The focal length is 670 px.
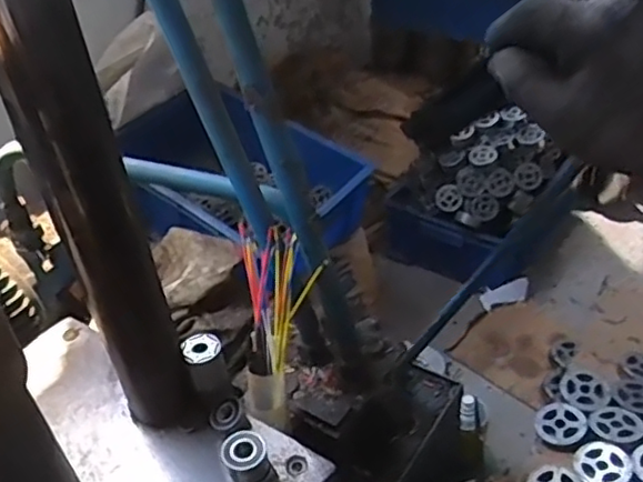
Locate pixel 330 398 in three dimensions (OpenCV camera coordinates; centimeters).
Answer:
(1.0, 18.0, 75.6)

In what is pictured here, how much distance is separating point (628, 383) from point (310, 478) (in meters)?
0.718

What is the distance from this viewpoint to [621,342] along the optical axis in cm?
121.4

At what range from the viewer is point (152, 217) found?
1.135 metres

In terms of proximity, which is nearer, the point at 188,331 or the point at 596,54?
the point at 596,54

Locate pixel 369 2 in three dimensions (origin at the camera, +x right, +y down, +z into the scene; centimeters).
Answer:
(12.4, -62.5, 179.6)

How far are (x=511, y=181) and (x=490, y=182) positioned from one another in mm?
41

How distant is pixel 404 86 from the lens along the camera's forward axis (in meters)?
1.637

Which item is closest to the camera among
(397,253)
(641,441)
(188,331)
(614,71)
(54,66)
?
(614,71)

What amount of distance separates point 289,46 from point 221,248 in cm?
92.5

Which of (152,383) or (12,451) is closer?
(12,451)

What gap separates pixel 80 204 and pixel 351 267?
768 mm

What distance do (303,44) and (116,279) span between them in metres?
1.292

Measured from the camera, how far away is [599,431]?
1.034 m

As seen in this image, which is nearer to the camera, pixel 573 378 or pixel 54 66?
pixel 54 66

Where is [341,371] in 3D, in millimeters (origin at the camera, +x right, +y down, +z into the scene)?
(23, 149, 754)

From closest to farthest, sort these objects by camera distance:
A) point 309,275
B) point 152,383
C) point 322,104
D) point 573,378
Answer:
point 152,383
point 309,275
point 573,378
point 322,104

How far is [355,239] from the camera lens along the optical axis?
48.98 inches

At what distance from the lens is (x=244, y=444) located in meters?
0.573

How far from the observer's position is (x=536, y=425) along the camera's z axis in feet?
3.523

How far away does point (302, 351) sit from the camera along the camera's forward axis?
78.6 cm

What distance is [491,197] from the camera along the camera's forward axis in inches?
51.08

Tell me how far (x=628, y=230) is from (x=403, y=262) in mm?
482
